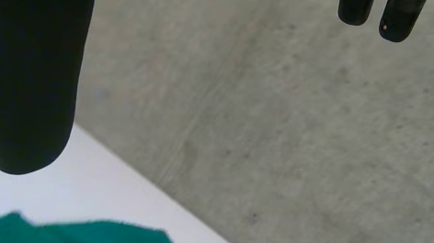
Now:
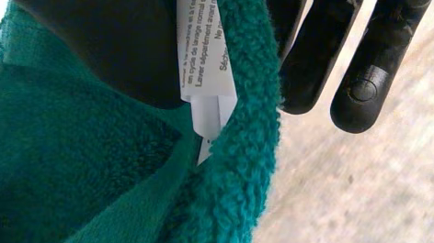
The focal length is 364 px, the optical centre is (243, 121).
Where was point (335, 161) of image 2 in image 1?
[276, 16]
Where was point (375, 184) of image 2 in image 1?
[313, 25]
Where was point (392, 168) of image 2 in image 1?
[323, 7]
